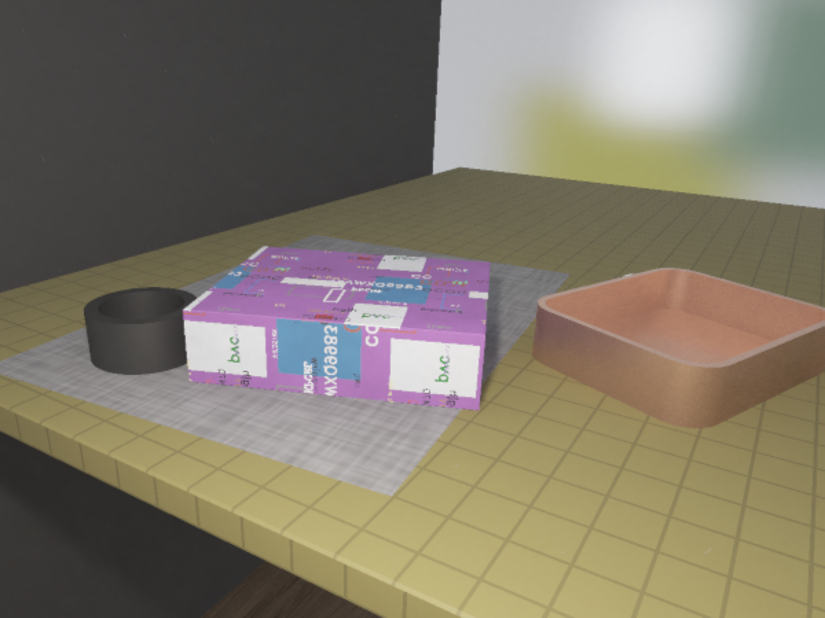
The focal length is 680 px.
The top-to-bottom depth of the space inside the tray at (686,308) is 4.6 cm.
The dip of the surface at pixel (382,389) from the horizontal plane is 90 degrees.
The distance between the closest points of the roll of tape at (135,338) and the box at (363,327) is 1.5 cm.
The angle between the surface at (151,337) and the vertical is 0 degrees.
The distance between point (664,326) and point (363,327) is 36.5 cm.
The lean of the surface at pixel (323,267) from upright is 90 degrees.
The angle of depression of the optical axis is 20 degrees.
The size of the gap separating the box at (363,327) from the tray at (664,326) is 4.7 cm.
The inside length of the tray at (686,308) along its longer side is 22.7 cm.
